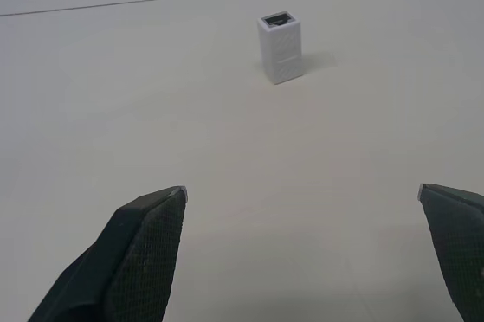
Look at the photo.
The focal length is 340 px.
how wide is the tiny white rectangular coupler, more than 1 cm? (Y/N)
Y
Tell me how long the tiny white rectangular coupler is, end to end. A rough figure will do. Answer in a sentence.
The physical length of the tiny white rectangular coupler comes to roughly 4 cm.
How far from the camera would you say the tiny white rectangular coupler is? A rough figure will do. Answer in a sentence.
The tiny white rectangular coupler lies at roughly 19 cm from the camera.
